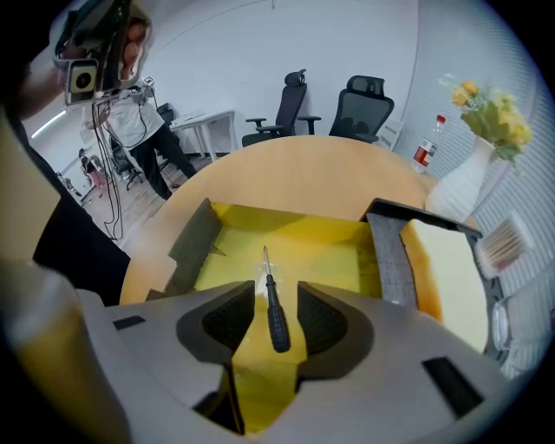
is there a yellow container here
Return JSON.
Answer:
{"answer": true}
